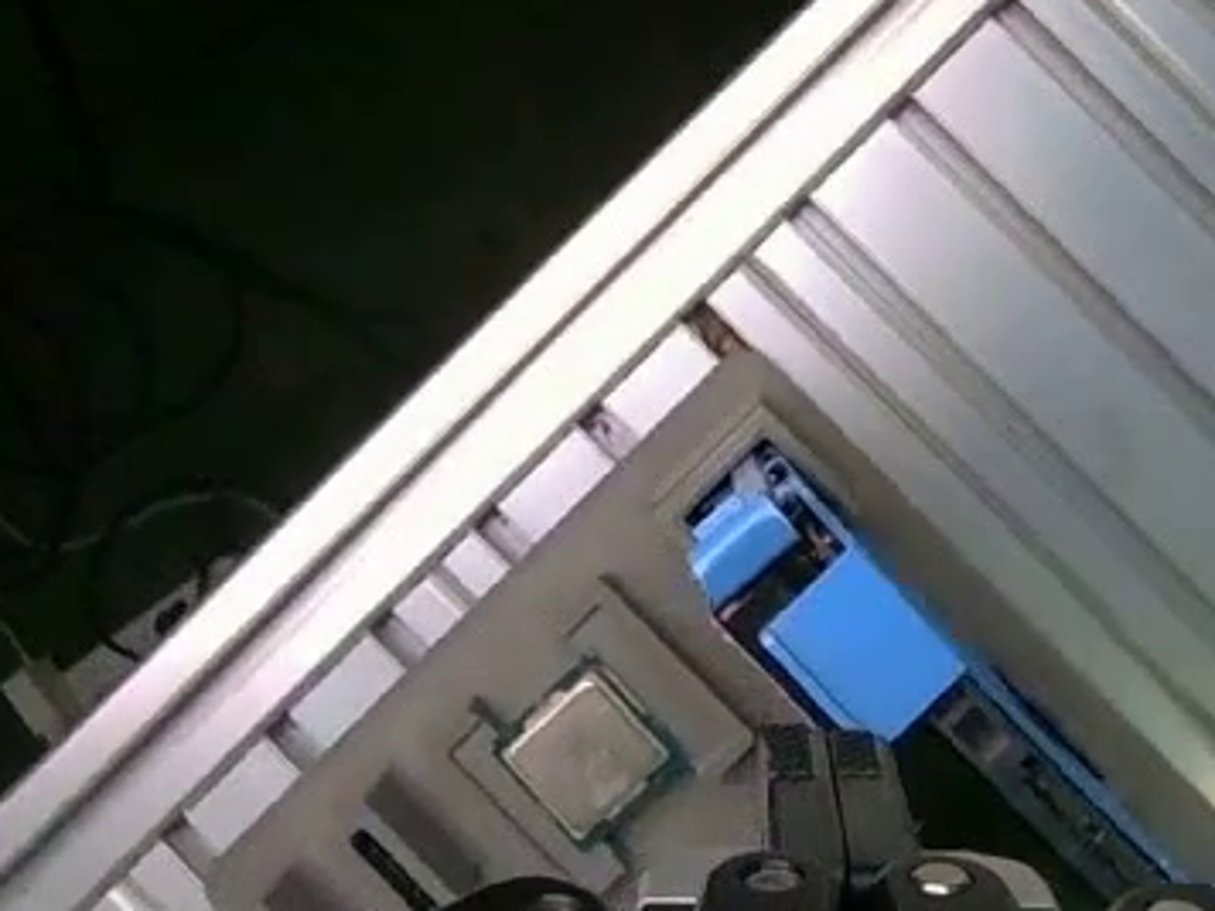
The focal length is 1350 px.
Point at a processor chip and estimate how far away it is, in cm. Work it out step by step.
Location: (585, 752)
Opposite edges: (539, 704), (633, 804)
Size in the image = sqrt((633 - 539)^2 + (804 - 704)^2) = 137 px
Physical size ≈ 3.5 cm
Depth = focal length * physical size / size in the image = 1350 * 3.5 / 137 = 34.5 cm
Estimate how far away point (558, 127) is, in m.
1.199
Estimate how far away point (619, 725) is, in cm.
34.4
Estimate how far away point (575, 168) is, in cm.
119.8
